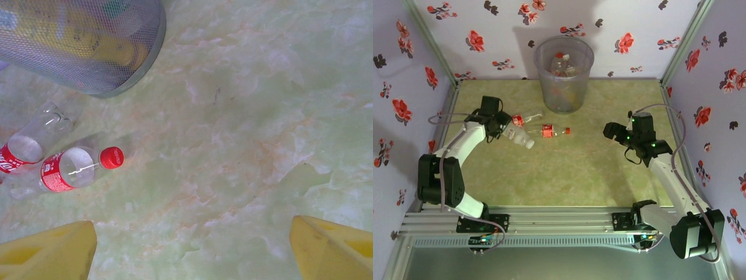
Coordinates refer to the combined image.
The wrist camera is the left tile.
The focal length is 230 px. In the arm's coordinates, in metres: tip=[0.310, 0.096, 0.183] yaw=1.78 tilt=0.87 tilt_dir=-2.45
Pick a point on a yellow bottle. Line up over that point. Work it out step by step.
Yellow bottle: pixel (88, 41)
Where the gripper would land: (269, 217)
Error right in the picture ≈ -0.165 m
Error up in the picture ≈ 0.207 m
Picture right, in the arm's axes = (cos(yaw), sin(yaw)) = (cos(1.78), sin(1.78)) = (-0.208, 0.978)
Picture up, in the arm's axes = (-sin(yaw), cos(yaw)) = (-0.978, -0.208)
Move = error right × picture right + error up × picture up = -0.165 × (-0.208, 0.978) + 0.207 × (-0.978, -0.208) = (-0.168, -0.204) m
Target = tip + move = (0.310, 0.096) + (-0.168, -0.204) = (0.142, -0.108) m
Distance to move = √((-0.168)² + (-0.204)²) = 0.264 m
Lined up before the move (within 0.02 m)? 0.264 ≥ 0.02, so no
